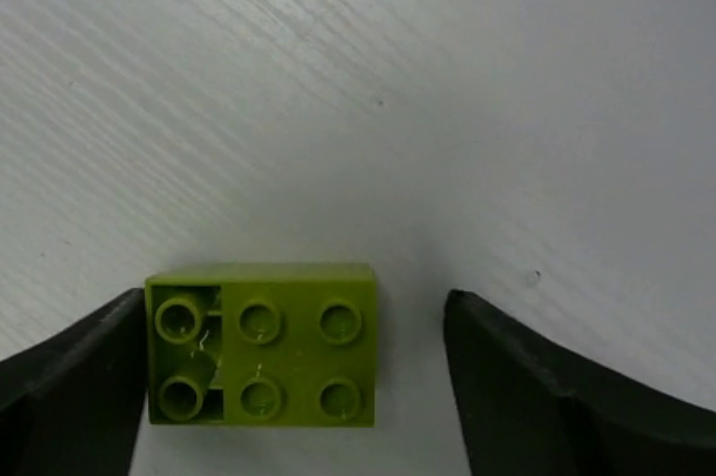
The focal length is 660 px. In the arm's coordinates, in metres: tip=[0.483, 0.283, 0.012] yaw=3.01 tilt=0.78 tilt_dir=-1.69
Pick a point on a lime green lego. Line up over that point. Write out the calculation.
Lime green lego: pixel (262, 345)
Spot straight below the gripper: (297, 303)
Error right in the image ≈ -0.006 m
Error up in the image ≈ -0.005 m
Image right, in the arm's axes = (cos(yaw), sin(yaw)) = (cos(3.01), sin(3.01)) = (-0.991, 0.131)
Image up, in the arm's axes = (-sin(yaw), cos(yaw)) = (-0.131, -0.991)
Move = error right × image right + error up × image up = -0.006 × (-0.991, 0.131) + (-0.005) × (-0.131, -0.991) = (0.007, 0.004) m
New position = tip + move = (0.483, 0.283) + (0.007, 0.004) = (0.490, 0.287) m
Distance to move = √(0.007² + 0.004²) = 0.008 m
Lined up already (within 0.02 m)? 0.008 < 0.02, so yes
